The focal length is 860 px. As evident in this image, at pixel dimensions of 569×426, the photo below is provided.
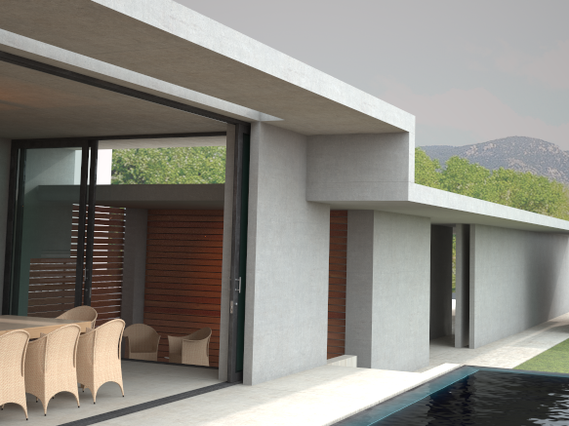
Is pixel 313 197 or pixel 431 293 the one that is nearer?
pixel 313 197

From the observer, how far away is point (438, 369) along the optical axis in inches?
489

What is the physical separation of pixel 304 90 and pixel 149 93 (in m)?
1.66

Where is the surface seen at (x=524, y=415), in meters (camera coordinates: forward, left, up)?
(9.18, -2.53, -2.14)

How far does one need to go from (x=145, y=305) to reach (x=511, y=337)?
11425mm

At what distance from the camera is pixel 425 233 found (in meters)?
17.1

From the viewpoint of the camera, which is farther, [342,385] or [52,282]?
[52,282]

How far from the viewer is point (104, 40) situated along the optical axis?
6640mm

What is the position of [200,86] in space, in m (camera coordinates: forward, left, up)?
(8.49, 0.83, 1.26)

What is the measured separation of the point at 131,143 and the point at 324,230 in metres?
3.49

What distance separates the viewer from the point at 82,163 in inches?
511

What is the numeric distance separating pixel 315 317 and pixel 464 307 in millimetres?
9700

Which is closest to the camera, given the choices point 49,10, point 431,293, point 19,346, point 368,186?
point 49,10

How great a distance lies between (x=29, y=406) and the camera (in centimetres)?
894

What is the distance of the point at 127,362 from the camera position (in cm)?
1229

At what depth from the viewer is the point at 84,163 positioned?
42.5ft

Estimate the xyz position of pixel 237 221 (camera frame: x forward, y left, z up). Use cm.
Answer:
(1074, 58, -11)

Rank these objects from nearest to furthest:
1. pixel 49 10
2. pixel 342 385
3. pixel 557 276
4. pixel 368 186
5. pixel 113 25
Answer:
pixel 49 10 → pixel 113 25 → pixel 342 385 → pixel 368 186 → pixel 557 276

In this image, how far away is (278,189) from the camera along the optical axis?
1130 centimetres

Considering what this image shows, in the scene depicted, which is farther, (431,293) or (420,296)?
(431,293)

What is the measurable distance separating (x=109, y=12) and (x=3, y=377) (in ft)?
12.7

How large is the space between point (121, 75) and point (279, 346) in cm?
461

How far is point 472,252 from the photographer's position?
2080 cm
